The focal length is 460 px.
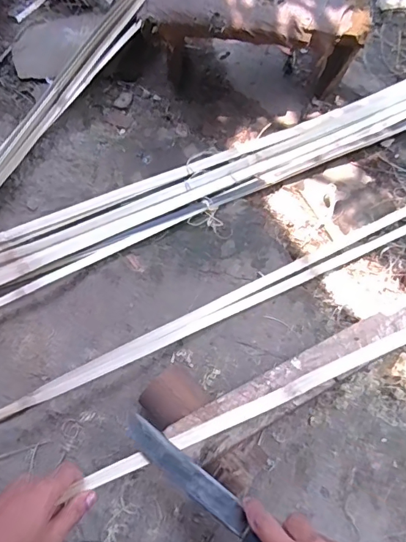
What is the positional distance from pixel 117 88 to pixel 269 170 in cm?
38.5

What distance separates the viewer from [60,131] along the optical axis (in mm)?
901

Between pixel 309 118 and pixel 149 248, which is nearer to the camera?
pixel 149 248

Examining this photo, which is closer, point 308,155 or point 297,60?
point 308,155

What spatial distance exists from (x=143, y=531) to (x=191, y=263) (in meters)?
0.396

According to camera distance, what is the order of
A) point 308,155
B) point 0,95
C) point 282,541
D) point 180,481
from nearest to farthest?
1. point 282,541
2. point 180,481
3. point 308,155
4. point 0,95

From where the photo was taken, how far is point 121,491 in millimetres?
605

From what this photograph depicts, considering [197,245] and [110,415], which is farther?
[197,245]

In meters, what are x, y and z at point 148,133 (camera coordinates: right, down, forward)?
(-0.112, -0.281, 0.927)

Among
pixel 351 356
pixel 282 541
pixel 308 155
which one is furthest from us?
pixel 308 155

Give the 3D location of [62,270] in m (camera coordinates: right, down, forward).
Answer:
(-0.233, -0.001, 0.749)

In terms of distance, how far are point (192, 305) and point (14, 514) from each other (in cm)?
37.7

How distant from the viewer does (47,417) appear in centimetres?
65.1

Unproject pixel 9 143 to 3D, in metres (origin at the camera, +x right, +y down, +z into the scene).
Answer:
(-0.353, -0.233, 0.825)

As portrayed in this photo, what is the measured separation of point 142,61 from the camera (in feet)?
3.318

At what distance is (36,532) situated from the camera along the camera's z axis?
17.32 inches

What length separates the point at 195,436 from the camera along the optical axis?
1.781ft

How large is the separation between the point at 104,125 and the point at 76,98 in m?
0.081

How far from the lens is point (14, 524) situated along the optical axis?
1.423ft

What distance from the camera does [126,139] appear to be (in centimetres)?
91.2

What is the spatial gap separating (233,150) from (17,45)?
53.4cm

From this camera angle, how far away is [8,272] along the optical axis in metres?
0.740

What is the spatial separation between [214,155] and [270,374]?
1.524 feet
